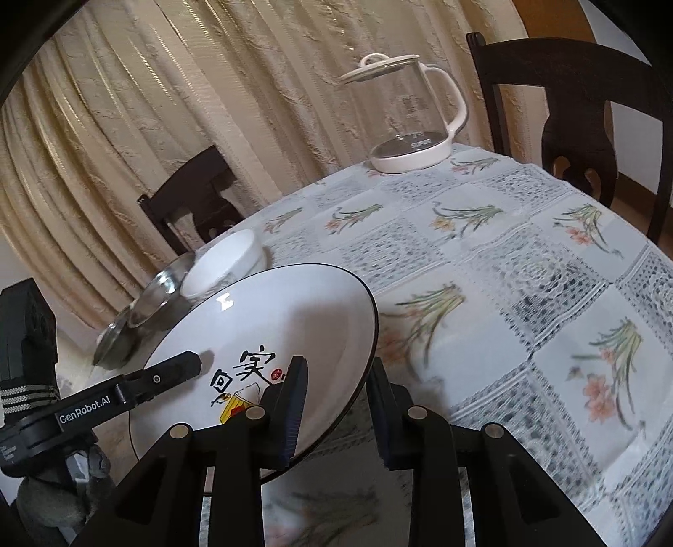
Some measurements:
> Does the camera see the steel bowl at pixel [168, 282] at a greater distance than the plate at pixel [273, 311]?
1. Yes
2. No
1
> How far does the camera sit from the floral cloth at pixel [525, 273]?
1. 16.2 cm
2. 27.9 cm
1
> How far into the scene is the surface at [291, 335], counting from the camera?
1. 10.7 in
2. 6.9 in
2
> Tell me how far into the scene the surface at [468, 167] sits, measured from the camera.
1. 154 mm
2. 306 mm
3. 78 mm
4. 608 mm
2
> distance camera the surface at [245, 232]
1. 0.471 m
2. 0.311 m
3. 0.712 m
2
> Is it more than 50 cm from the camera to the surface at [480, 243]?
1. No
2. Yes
1
